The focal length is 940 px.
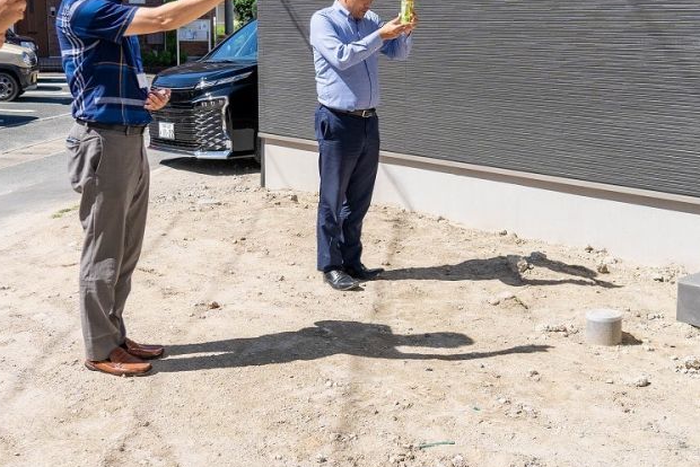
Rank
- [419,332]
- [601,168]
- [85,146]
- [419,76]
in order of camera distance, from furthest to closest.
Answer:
[419,76] > [601,168] > [419,332] > [85,146]

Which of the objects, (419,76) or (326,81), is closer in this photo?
(326,81)

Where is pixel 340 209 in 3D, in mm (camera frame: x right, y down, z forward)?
(-55, -155, 5924)

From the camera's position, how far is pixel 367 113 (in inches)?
228

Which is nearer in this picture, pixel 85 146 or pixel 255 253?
pixel 85 146

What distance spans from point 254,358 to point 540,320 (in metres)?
1.59

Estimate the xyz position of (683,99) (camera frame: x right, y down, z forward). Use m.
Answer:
(2.05, -0.82, 5.61)

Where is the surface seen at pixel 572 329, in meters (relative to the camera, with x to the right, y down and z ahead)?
(1.19, 0.52, 5.00)

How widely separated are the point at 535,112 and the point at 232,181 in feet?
13.3

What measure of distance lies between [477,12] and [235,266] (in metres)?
2.56

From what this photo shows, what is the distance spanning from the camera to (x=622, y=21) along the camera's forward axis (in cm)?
590

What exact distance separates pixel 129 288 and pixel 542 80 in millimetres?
3325

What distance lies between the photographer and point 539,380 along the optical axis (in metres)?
4.33

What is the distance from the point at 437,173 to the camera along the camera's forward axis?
7.52 meters

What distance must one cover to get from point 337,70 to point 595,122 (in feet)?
5.99

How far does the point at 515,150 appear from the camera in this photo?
6.78 meters

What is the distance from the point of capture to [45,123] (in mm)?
15496

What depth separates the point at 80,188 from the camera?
4312 mm

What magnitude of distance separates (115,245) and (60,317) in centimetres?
125

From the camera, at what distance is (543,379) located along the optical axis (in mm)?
4341

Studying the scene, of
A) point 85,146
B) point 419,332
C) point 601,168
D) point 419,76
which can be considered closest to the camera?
point 85,146

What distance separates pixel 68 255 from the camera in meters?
6.79

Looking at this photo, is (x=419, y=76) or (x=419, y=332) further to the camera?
(x=419, y=76)
